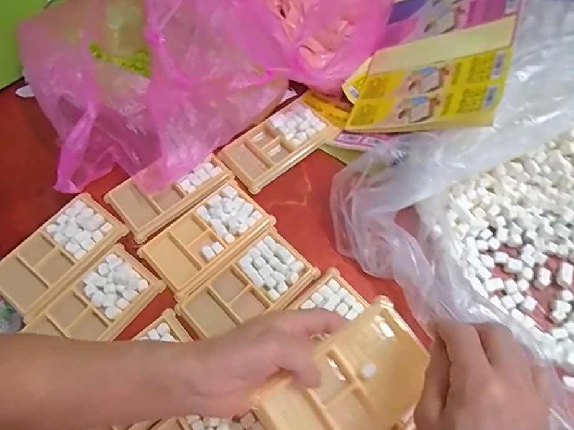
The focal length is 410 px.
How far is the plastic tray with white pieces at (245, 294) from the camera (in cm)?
43.2
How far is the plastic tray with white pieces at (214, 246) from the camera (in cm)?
46.1
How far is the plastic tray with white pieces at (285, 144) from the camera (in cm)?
51.6
